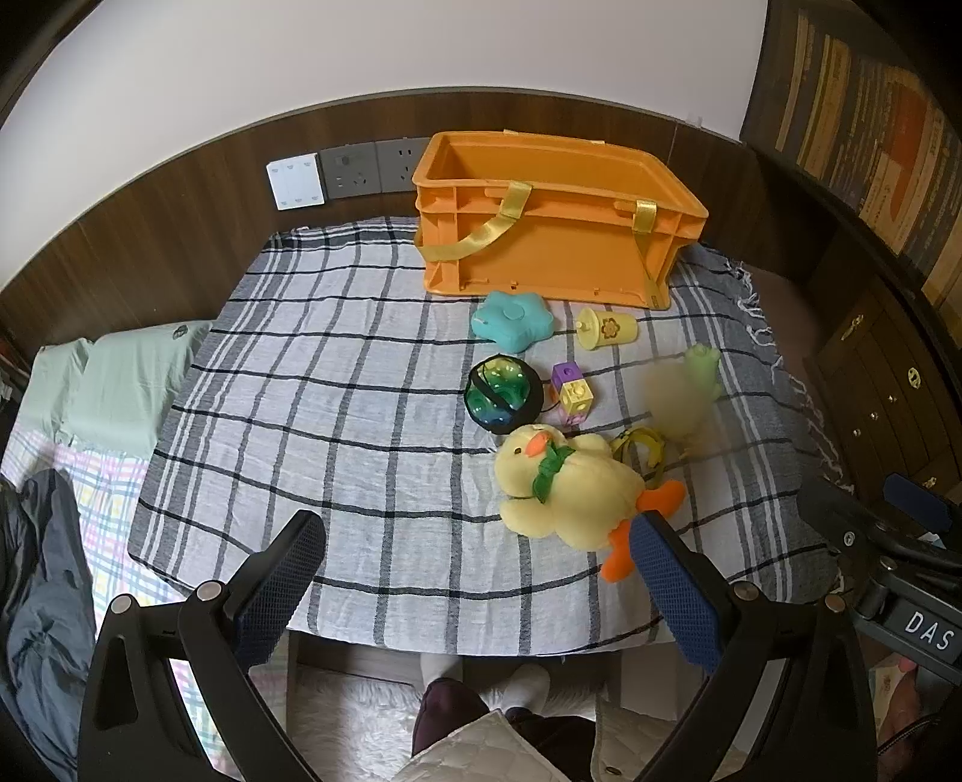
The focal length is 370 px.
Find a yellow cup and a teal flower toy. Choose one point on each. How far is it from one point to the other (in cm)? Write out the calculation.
Yellow cup: pixel (608, 328), depth ~ 33.2 cm
Teal flower toy: pixel (511, 320), depth ~ 34.8 cm
Offset across the image ~ 9.2 cm
Depth offset = 34.8 - 33.2 = 1.6 cm
Distance = sqrt(offset across the image**2 + depth offset**2) = sqrt(9.2**2 + 1.6**2) = 9.3 cm
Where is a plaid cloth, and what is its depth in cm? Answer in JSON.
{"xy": [337, 385], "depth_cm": 34.3}
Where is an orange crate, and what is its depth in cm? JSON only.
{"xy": [558, 240], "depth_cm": 32.9}
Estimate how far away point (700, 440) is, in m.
0.278
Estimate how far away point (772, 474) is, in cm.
24.2
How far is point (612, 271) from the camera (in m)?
0.351
